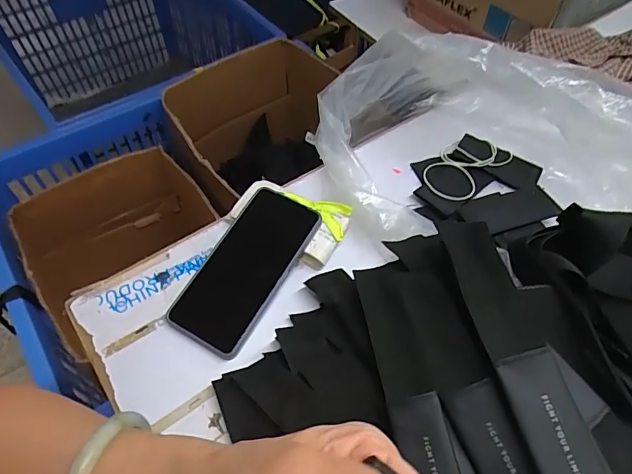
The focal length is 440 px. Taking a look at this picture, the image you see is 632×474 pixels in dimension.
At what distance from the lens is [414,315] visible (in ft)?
1.089

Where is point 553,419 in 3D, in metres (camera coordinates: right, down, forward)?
(0.147, 0.112, 0.269)

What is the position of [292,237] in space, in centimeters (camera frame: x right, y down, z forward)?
(-2.4, 0.1, 45.7)

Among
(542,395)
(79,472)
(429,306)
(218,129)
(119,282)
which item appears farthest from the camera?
(218,129)

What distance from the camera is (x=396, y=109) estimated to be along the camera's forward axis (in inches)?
22.76

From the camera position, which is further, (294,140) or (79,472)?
(294,140)

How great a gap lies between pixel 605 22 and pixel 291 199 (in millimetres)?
697

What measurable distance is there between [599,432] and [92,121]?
1.041 meters

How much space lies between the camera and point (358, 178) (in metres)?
0.500

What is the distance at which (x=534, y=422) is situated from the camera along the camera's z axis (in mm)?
271

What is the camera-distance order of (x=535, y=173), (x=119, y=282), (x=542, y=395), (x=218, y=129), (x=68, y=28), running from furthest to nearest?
(x=68, y=28), (x=218, y=129), (x=535, y=173), (x=119, y=282), (x=542, y=395)

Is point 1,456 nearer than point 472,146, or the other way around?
point 1,456

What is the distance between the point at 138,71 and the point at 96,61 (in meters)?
0.135

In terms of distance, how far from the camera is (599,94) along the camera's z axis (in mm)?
407

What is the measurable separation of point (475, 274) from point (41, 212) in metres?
0.854

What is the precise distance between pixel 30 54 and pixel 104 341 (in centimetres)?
141.5

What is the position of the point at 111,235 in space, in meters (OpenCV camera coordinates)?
(-0.490, -0.003, 1.075)

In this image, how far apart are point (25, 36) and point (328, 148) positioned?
1.357m

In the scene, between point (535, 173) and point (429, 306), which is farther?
point (535, 173)

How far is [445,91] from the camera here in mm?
594

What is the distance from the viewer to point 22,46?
140.2 centimetres

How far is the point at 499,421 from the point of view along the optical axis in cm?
29.0

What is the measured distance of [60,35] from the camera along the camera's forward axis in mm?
1413
